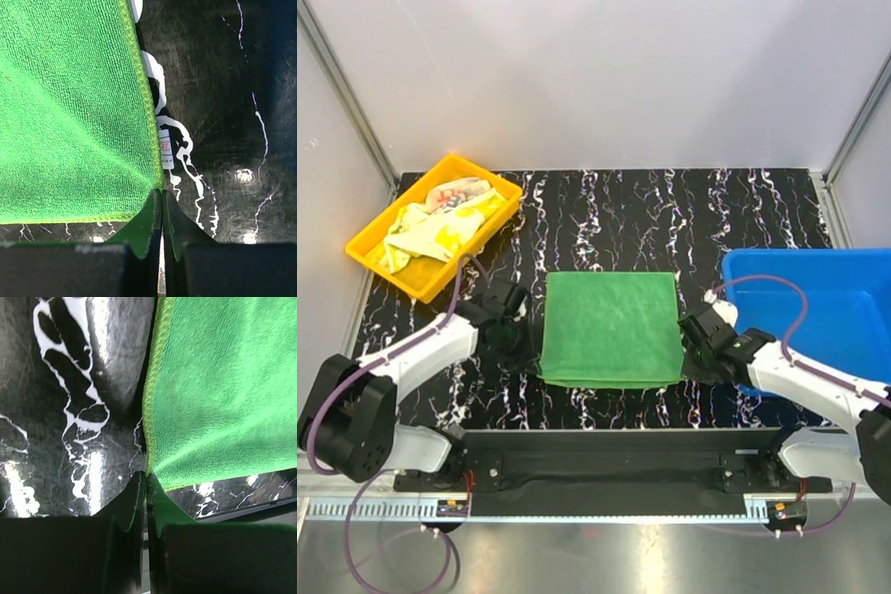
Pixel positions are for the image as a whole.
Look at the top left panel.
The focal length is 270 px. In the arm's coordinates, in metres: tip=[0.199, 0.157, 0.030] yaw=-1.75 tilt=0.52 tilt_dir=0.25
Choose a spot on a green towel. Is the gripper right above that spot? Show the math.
Green towel: pixel (39, 104)
Going straight down, the gripper lands at: (170, 179)
Gap right in the image ≈ -0.076 m
Gap up in the image ≈ 0.046 m
Image right, in the arm's axes = (cos(yaw), sin(yaw)) = (cos(-1.75), sin(-1.75)) = (-0.178, -0.984)
Image up, in the arm's axes = (-sin(yaw), cos(yaw)) = (0.984, -0.178)
Move = gap right × image right + gap up × image up = -0.076 × (-0.178, -0.984) + 0.046 × (0.984, -0.178) = (0.059, 0.067) m
Target = tip + move = (0.199, 0.157) + (0.059, 0.067) = (0.258, 0.224) m
Distance to move = √(0.059² + 0.067²) = 0.089 m
Lined up (within 0.02 m)? 0.089 ≥ 0.02, so no
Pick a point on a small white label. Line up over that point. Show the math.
Small white label: pixel (164, 147)
Going straight down, the gripper lands at: (170, 179)
Gap right in the image ≈ -0.003 m
Gap up in the image ≈ 0.022 m
Image right, in the arm's axes = (cos(yaw), sin(yaw)) = (cos(-1.75), sin(-1.75)) = (-0.178, -0.984)
Image up, in the arm's axes = (-sin(yaw), cos(yaw)) = (0.984, -0.178)
Move = gap right × image right + gap up × image up = -0.003 × (-0.178, -0.984) + 0.022 × (0.984, -0.178) = (0.022, -0.001) m
Target = tip + move = (0.199, 0.157) + (0.022, -0.001) = (0.221, 0.156) m
Distance to move = √(0.022² + (-0.001)²) = 0.022 m
Already lined up (within 0.02 m)? 0.022 ≥ 0.02, so no
